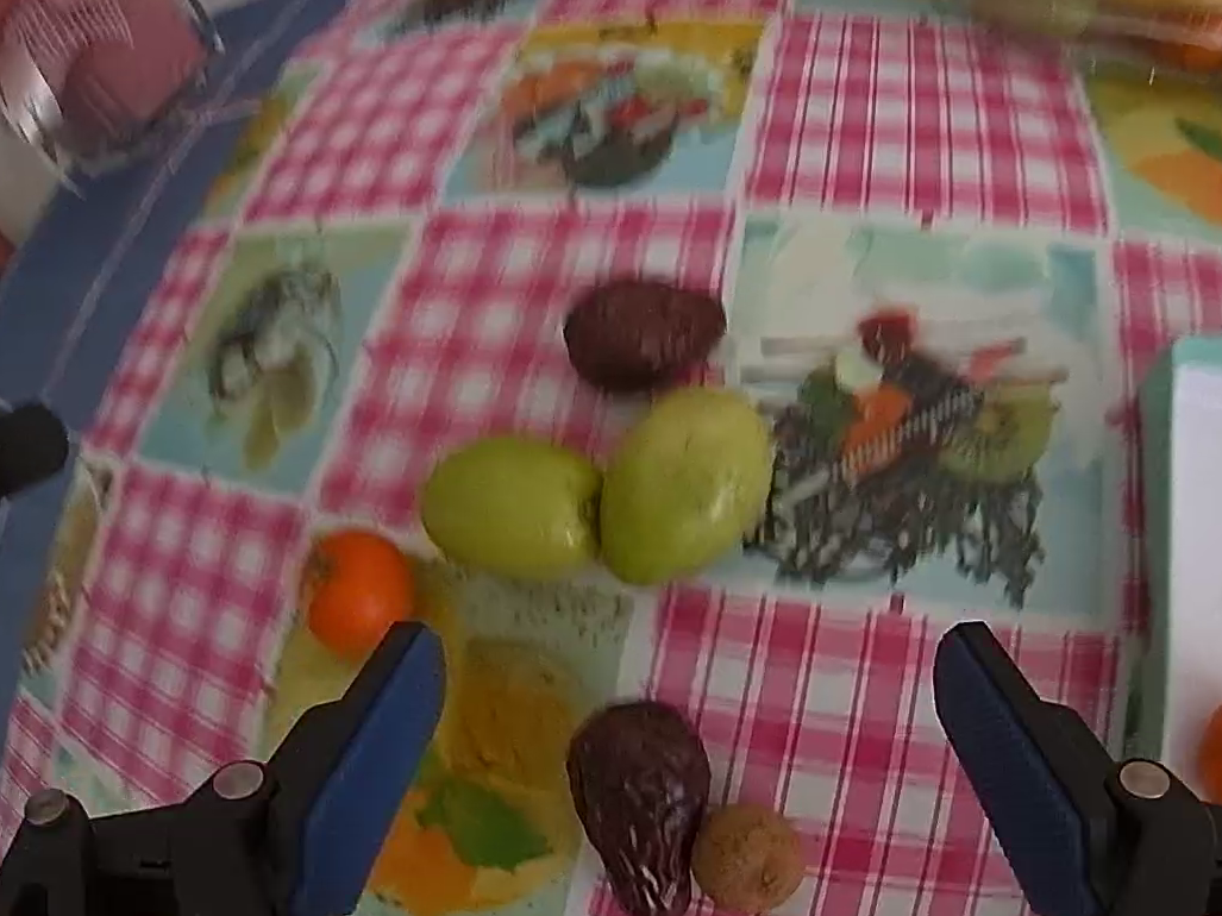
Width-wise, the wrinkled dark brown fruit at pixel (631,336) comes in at 44 millimeters.
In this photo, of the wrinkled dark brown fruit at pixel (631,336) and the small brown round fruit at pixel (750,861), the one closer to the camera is the small brown round fruit.
